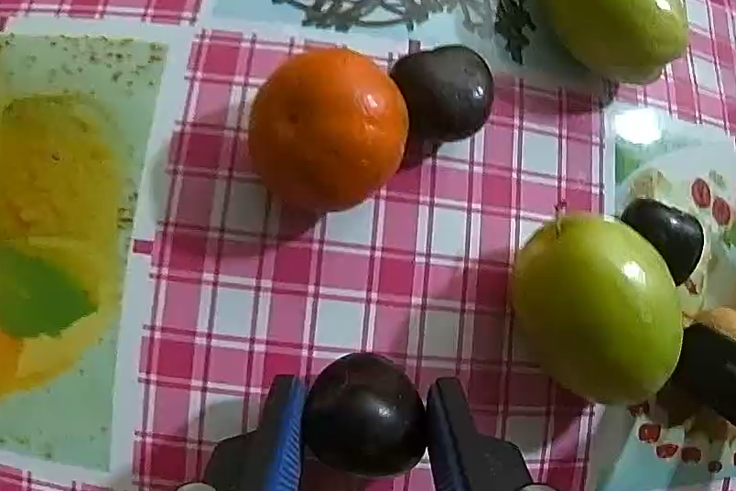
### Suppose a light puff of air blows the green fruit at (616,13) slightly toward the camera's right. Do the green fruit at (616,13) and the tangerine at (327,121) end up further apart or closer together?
further apart

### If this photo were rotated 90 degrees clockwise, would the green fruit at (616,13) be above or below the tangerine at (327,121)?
below

